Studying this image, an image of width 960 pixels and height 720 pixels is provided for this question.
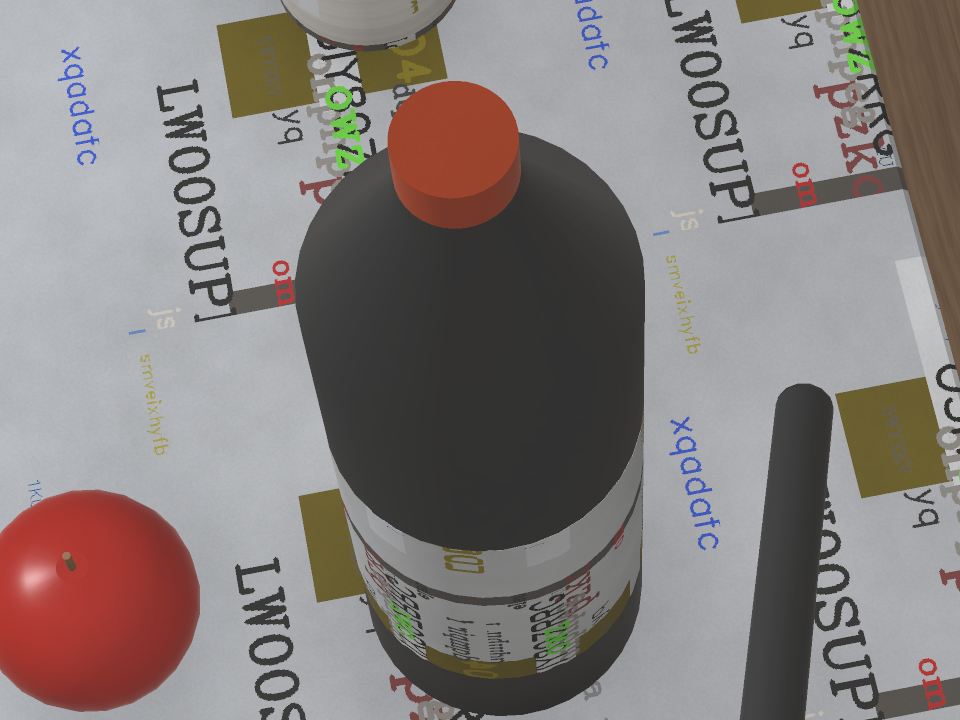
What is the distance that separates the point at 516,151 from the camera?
2.287 feet

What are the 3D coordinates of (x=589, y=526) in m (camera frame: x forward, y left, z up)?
(0.838, -0.030, -0.045)

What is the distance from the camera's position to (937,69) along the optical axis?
1756 millimetres

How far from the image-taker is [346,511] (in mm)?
877

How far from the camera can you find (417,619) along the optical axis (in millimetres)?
898

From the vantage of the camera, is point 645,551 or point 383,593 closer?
point 383,593

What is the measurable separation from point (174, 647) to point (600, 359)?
0.24 metres

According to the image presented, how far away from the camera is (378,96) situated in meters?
1.06

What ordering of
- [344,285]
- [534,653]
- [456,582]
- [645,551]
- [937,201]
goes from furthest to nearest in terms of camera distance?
[937,201]
[645,551]
[534,653]
[456,582]
[344,285]

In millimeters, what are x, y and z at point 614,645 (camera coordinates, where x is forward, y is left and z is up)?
(958, -42, -89)

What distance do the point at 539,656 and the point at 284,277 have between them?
0.18m

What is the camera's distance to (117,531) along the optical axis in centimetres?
93.4

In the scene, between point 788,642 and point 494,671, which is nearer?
point 788,642

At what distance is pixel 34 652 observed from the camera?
927 millimetres

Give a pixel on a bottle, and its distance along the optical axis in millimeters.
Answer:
[483, 401], 745 millimeters

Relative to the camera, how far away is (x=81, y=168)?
1.05 m

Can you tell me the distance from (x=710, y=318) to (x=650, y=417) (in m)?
0.04

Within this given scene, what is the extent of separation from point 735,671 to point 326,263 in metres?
0.27
